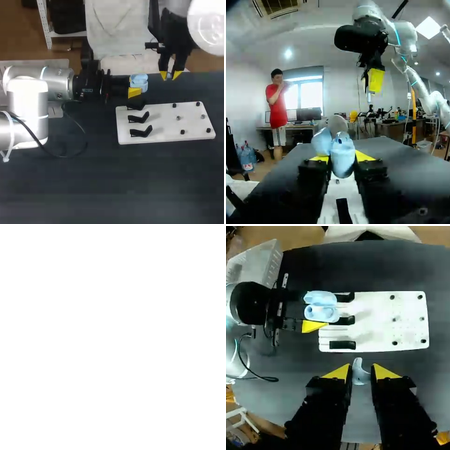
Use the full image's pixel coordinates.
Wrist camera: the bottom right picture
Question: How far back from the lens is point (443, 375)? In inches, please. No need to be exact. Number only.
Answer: 12

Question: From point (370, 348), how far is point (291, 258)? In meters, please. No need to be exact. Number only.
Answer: 0.40

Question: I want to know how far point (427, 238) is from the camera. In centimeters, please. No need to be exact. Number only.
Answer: 90

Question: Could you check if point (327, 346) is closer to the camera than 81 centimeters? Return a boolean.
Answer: True

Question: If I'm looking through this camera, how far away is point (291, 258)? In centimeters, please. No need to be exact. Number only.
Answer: 40

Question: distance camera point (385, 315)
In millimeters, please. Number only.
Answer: 327

